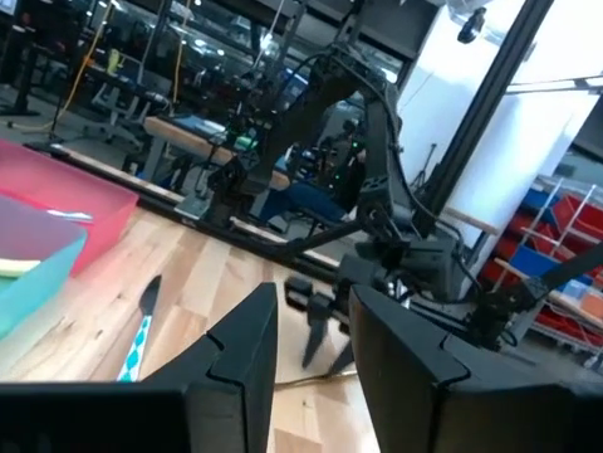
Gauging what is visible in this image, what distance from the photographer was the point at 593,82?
3309mm

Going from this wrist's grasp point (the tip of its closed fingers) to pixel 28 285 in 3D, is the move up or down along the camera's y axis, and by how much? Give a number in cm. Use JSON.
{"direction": "down", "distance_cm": 2.7}

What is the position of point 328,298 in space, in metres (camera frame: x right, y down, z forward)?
(0.033, 0.090, 0.509)

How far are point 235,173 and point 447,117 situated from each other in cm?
427.3

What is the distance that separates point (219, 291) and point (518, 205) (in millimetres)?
4070

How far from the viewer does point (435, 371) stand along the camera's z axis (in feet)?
0.206

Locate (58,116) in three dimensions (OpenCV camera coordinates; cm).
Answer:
(-245.4, -111.0, 393.8)

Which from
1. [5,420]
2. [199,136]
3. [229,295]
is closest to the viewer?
[5,420]

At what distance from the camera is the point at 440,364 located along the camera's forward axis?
6.5 centimetres

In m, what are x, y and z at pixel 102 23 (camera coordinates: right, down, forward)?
(-1.763, -1.796, 3.481)

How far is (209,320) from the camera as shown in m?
0.479

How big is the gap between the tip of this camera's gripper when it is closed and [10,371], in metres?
0.294

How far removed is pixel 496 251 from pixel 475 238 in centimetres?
44.5

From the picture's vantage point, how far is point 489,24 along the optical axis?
161.40 inches

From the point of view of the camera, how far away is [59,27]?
10.937ft

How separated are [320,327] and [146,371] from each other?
0.213 metres

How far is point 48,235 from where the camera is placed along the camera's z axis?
1.285 feet

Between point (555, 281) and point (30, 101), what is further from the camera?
point (30, 101)

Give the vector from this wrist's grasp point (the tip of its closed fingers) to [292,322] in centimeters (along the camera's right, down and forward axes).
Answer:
(-1.7, 11.4, 45.8)

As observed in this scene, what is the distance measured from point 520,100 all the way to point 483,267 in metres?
1.542

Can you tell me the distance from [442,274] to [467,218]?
3352 millimetres

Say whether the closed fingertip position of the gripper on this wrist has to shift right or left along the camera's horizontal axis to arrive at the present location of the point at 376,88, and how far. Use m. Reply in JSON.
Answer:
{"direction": "right", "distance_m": 0.103}

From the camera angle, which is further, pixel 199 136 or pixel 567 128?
pixel 567 128

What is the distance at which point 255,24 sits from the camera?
4001 millimetres

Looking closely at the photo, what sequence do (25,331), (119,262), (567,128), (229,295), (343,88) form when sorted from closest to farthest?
1. (25,331)
2. (119,262)
3. (229,295)
4. (343,88)
5. (567,128)

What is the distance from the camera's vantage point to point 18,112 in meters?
3.722

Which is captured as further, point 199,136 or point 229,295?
point 199,136
